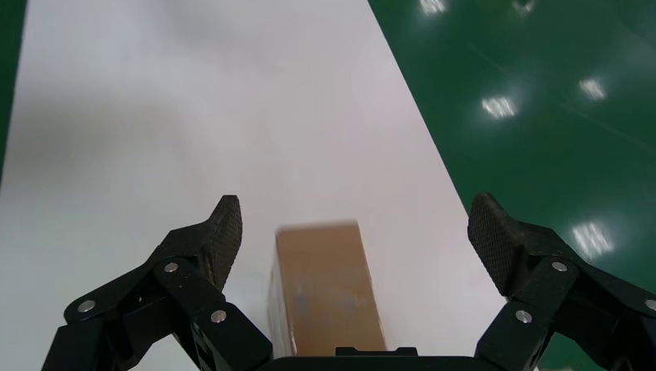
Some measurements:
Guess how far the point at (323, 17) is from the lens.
63.9 centimeters.
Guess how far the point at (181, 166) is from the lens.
48.7 centimeters.
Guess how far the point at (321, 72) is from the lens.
58.5 centimeters.
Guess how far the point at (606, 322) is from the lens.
9.1 centimeters.
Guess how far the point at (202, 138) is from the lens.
50.9 centimeters.
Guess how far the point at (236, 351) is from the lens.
7.3 centimeters.
